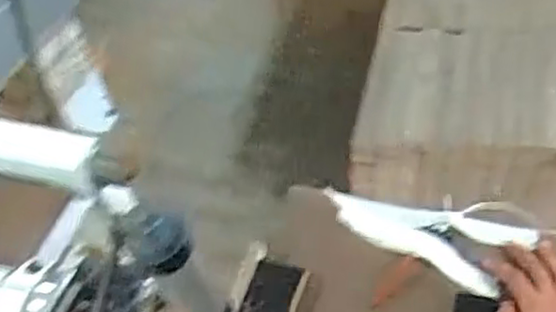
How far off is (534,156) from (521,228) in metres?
0.69

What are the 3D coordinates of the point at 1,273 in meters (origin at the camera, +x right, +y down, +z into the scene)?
(-0.309, 0.136, 0.838)

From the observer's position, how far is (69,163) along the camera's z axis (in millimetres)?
928

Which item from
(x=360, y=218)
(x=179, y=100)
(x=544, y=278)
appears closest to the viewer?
(x=544, y=278)

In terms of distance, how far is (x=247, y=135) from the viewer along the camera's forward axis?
2099mm

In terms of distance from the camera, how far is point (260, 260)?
0.84 m

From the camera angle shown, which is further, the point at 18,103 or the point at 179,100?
the point at 179,100

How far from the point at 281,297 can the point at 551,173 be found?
3.069ft

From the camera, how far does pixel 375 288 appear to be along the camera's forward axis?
79.0cm

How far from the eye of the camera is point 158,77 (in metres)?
1.93

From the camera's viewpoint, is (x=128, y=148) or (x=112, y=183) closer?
(x=112, y=183)

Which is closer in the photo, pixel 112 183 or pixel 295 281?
pixel 295 281

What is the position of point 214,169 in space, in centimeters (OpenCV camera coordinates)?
(-18.5, 4.4, 214.8)

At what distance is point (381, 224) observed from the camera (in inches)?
33.19

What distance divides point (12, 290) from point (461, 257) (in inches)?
20.25

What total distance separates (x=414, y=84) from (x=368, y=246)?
99.4 cm

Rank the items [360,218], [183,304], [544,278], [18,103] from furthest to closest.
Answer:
[18,103]
[360,218]
[544,278]
[183,304]

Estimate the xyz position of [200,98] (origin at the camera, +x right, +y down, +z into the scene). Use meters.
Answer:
(-0.211, -0.165, 2.005)

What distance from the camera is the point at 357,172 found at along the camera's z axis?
5.078ft

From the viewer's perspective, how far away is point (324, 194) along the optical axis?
893mm

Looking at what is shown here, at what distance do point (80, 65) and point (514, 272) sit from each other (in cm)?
137.8

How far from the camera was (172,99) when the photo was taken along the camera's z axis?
78.64 inches

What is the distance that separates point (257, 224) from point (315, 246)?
107.3 centimetres
